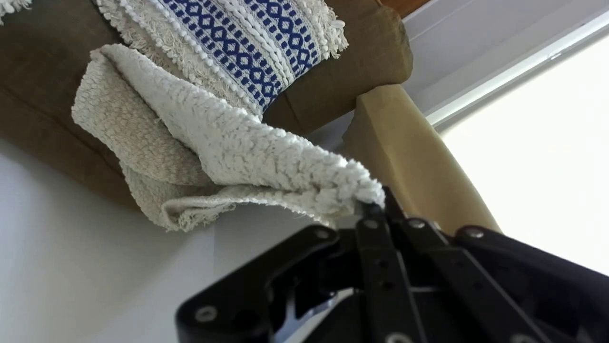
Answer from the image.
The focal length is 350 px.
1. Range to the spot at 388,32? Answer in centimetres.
93.3 centimetres
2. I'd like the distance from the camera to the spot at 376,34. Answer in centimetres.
93.1 centimetres
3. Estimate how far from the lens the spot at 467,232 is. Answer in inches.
4.8 inches
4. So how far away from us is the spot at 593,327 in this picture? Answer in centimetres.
8.9 centimetres
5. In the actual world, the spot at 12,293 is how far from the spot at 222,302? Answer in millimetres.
897 millimetres
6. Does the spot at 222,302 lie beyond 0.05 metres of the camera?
yes
